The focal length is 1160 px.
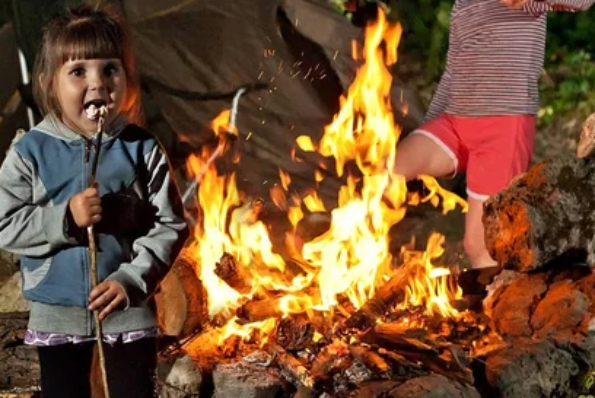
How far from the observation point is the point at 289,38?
7.30m

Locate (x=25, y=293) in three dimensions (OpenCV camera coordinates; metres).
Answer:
(-0.80, 0.28, 3.38)

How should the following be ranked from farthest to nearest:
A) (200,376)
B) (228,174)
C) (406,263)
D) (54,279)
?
(228,174)
(406,263)
(200,376)
(54,279)

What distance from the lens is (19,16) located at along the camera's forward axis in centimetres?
729

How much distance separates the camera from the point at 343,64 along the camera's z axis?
285 inches

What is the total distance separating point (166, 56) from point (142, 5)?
1.15 feet

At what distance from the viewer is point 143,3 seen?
7125 millimetres

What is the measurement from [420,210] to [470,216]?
2.33 meters

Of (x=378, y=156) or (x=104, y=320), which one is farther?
(x=378, y=156)

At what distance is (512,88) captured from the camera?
5.15 meters

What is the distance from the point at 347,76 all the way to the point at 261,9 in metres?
0.68

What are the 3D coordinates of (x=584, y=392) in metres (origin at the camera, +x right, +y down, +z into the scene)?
(1.04, 0.71, 4.32)

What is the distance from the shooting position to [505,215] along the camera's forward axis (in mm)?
4559

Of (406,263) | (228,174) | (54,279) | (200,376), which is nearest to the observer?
(54,279)

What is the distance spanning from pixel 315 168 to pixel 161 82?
3.71ft

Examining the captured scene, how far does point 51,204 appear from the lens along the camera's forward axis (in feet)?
11.0

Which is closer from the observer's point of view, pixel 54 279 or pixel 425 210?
pixel 54 279

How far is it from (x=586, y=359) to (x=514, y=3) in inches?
59.4

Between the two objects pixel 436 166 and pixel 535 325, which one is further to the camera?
pixel 436 166

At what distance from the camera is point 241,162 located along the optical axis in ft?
23.9

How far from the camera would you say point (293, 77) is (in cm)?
725

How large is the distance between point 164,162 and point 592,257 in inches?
80.6

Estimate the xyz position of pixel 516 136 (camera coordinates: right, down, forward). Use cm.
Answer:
(96, -28, 515)
